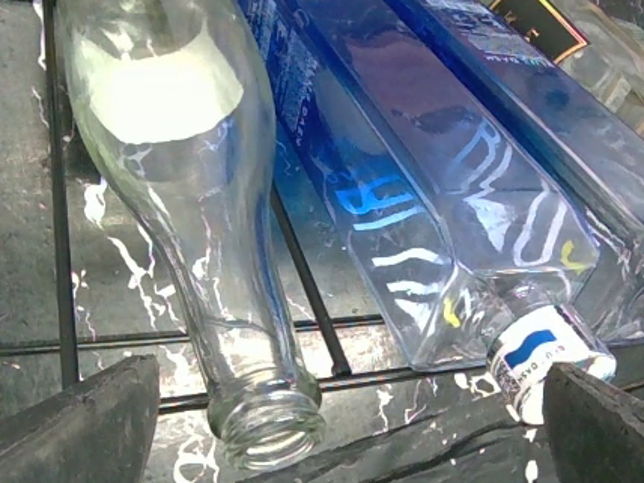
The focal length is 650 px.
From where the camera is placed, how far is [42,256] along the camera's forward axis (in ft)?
1.212

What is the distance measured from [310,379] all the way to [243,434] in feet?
0.082

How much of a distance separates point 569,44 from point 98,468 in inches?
13.50

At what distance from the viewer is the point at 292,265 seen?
0.425m

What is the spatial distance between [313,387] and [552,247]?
0.090 metres

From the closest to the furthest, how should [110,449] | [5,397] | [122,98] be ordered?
[110,449], [122,98], [5,397]

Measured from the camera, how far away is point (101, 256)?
0.381 metres

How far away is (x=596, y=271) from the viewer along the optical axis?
0.212 meters

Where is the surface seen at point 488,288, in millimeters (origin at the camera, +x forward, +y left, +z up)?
(196, -51, -14)

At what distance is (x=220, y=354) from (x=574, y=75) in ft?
0.893

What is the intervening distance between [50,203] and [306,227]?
0.152m

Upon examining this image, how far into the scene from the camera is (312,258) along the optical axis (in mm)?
430

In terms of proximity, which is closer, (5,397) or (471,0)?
(5,397)

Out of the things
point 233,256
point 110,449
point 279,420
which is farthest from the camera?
point 233,256

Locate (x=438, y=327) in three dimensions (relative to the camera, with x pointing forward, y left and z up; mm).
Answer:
(210, -38, -28)

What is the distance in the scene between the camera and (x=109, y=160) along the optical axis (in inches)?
9.56

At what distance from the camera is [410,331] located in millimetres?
223

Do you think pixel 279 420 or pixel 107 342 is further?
pixel 107 342

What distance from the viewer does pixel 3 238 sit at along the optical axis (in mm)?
363

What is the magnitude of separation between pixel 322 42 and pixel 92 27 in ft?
0.309

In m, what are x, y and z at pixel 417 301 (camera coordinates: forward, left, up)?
(0.216, -0.032, -0.020)

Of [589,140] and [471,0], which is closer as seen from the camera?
[589,140]

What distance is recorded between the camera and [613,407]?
0.105 meters
